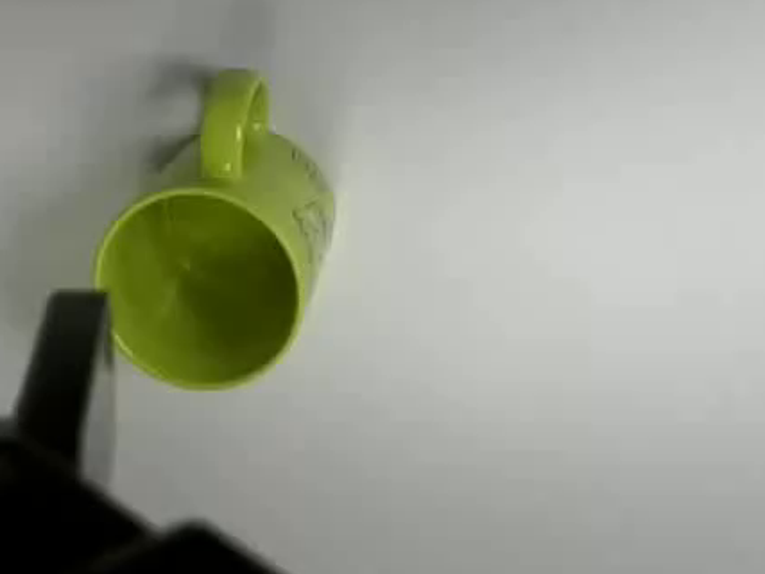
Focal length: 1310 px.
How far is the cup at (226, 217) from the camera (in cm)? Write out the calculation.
Actual size ≈ 12.7 cm
Edge pixels: (162, 380), (269, 110)
Size in the image = √((269 − 162)² + (380 − 110)²) = 290 px
Distance from the camera = focal length × actual size ÷ size in the image = 1310 × 12.7 ÷ 290 = 57.4 cm
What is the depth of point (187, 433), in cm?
65.1
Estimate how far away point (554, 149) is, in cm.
56.9
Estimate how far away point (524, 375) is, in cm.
60.4
